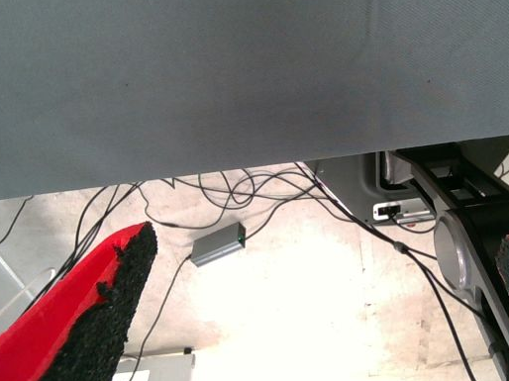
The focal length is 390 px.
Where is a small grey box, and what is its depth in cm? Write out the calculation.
Position in the image: (223, 241)
Edge pixels: (191, 255), (245, 233)
Apparent size = sqrt((245 - 191)^2 + (255 - 233)^2) = 58 px
Real size: about 21.9 cm
Distance from the camera = focal length * real size / apparent size = 390 * 21.9 / 58 = 147.3 cm
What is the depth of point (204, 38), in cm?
18.5
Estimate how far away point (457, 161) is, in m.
0.798
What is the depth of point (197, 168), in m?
0.226
